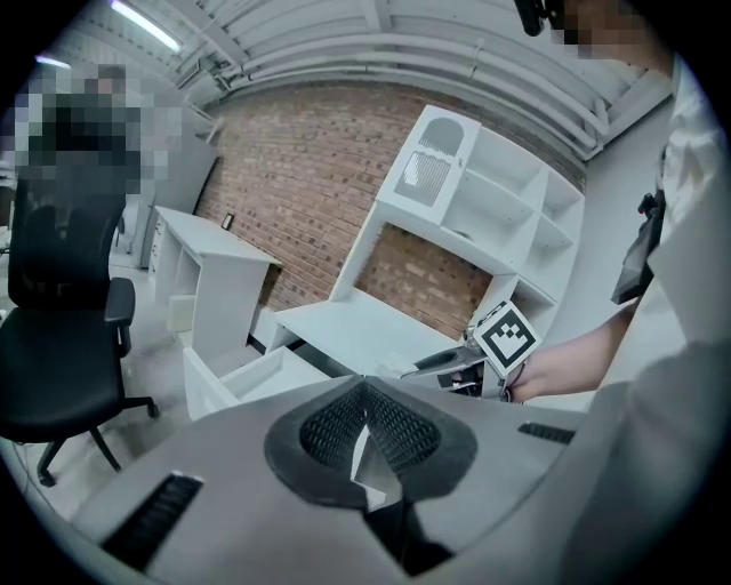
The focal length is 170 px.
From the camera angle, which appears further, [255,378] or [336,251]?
[336,251]

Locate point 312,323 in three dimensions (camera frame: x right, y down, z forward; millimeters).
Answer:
(-163, 99, 513)

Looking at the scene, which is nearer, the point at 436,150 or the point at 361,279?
the point at 436,150

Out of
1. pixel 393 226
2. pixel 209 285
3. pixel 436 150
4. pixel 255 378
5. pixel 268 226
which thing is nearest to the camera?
pixel 255 378

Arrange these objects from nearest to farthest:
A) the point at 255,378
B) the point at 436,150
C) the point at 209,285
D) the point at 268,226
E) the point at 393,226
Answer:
the point at 255,378 → the point at 436,150 → the point at 209,285 → the point at 393,226 → the point at 268,226

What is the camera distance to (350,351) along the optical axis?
1.542ft

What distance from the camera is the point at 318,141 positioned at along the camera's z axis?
108.4cm

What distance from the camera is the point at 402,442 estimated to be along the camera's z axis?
64 mm

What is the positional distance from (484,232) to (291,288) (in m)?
1.304

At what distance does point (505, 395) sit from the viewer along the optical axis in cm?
17.8

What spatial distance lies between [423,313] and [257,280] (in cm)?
108.3

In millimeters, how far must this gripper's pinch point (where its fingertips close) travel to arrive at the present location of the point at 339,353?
346

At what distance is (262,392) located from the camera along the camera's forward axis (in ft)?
1.320

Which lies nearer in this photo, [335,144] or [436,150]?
[436,150]

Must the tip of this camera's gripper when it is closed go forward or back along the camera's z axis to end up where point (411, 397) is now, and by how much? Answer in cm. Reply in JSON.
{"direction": "back", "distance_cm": 3.6}

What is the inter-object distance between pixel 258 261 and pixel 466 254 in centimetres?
119.4

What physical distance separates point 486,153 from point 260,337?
2012mm

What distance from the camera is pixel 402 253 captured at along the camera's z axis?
3.319 ft

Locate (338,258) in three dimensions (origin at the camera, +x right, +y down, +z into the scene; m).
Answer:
(-0.175, -0.218, 1.110)

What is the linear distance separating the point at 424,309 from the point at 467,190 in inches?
28.07

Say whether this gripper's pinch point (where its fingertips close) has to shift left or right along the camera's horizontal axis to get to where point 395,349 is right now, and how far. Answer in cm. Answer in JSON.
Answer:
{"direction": "right", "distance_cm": 10.8}

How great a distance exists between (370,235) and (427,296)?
0.486 meters

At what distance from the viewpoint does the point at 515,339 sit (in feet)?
0.527

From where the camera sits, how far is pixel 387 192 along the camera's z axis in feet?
2.275

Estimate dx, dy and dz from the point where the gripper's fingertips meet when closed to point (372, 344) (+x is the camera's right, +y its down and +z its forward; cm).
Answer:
(1.8, 13.0, 47.4)

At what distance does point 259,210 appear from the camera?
4.032 feet

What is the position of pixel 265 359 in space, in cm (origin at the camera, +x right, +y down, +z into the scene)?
(-28.7, 19.4, 43.7)
